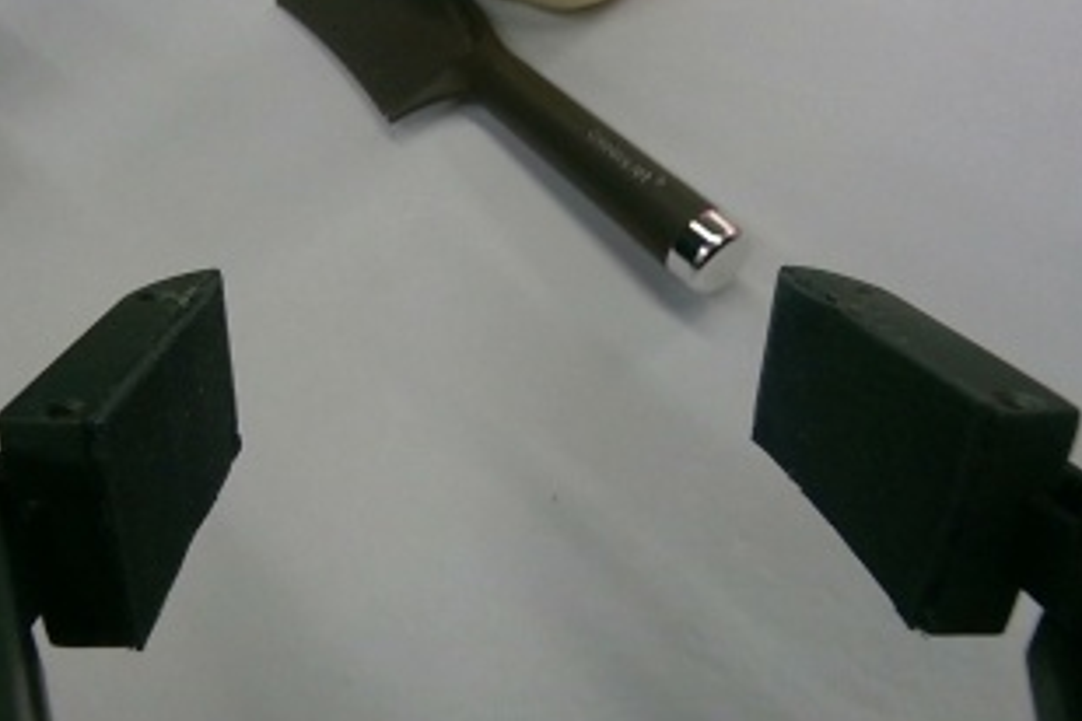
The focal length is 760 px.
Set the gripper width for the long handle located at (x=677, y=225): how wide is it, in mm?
It's about 16 millimetres across.
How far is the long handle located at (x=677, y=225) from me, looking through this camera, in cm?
Depth: 18.3 centimetres.
